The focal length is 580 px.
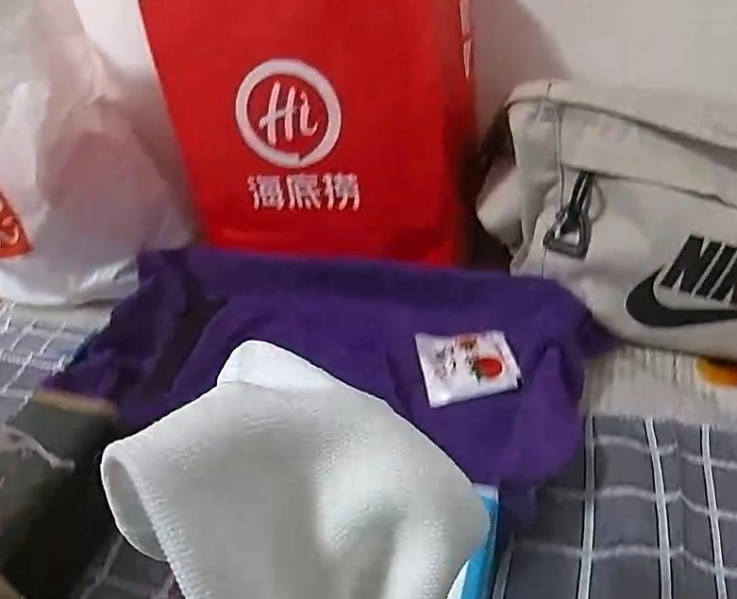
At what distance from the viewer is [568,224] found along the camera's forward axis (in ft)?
1.284

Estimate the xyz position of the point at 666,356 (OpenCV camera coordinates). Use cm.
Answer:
(22.0, 3.3, 38.9)

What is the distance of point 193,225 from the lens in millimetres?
537

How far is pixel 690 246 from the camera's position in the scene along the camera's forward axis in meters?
0.344

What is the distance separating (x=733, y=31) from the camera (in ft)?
1.234

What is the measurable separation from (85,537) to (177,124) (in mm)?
330

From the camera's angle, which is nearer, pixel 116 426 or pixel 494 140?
pixel 116 426

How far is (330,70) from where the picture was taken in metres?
0.388

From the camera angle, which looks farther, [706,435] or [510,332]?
[510,332]

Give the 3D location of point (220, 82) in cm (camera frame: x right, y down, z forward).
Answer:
(-11.0, -17.2, 41.8)

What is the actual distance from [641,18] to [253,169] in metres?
0.342

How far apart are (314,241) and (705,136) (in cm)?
30.7

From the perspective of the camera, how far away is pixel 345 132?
0.411 meters

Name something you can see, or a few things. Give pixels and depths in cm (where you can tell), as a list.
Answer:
- grey Nike pouch (711, 234): 33.7 cm
- white cloth (310, 526)

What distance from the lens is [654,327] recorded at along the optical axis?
37.7 cm

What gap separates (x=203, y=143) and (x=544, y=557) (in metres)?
0.392

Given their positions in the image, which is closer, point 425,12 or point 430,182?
point 425,12

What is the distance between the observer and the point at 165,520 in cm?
6.7
